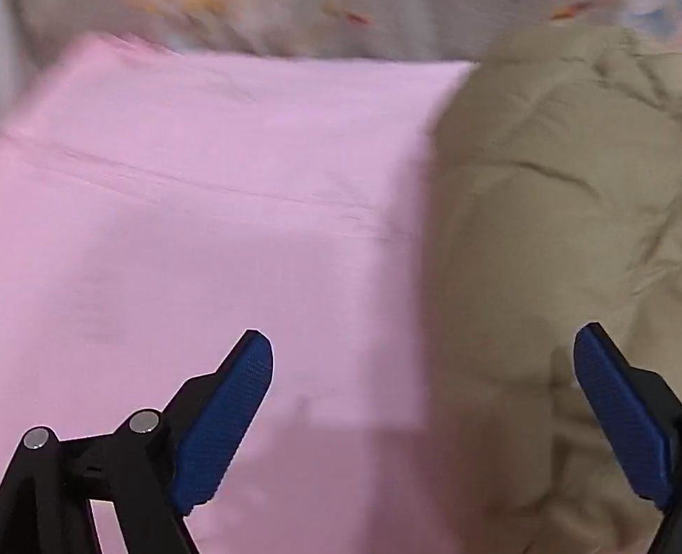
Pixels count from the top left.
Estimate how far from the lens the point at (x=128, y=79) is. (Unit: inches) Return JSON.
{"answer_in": 16.7}
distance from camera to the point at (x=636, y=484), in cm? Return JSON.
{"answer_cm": 6.1}
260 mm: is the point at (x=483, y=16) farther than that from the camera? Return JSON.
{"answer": true}
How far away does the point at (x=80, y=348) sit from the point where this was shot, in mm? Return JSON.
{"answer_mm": 254}
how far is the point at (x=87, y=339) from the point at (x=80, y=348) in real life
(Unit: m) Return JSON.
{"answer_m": 0.009}
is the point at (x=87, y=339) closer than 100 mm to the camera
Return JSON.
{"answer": false}
